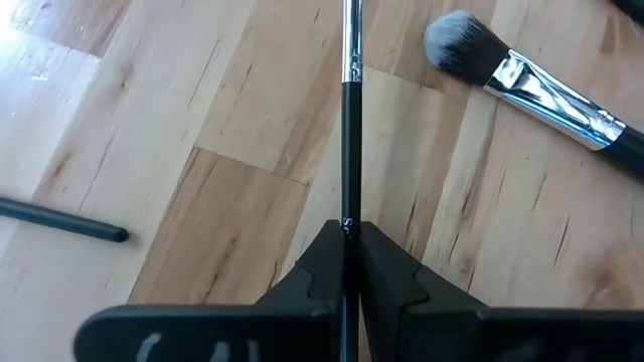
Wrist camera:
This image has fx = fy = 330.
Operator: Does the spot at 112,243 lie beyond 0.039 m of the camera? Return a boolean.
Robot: true
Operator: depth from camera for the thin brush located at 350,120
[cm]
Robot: 9.8 cm
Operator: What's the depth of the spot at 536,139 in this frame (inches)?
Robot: 4.3 in
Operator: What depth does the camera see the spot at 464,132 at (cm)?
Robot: 10.8 cm
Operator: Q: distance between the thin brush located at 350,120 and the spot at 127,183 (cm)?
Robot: 7.2 cm
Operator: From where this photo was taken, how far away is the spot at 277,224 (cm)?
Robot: 10.1 cm
